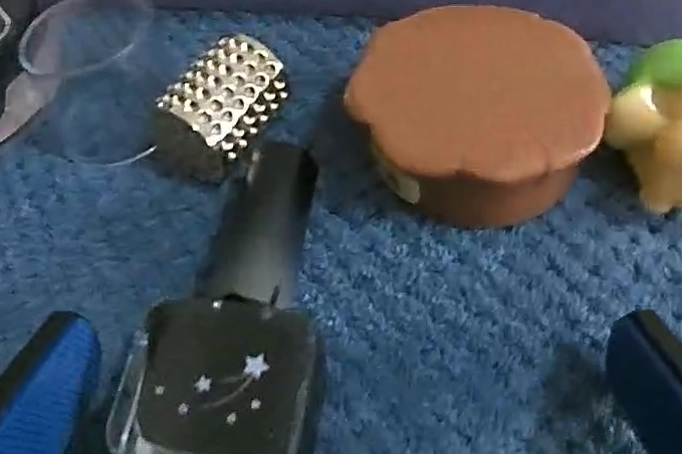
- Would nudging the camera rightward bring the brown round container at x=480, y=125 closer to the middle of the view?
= yes
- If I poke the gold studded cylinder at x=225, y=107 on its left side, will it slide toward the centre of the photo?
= yes
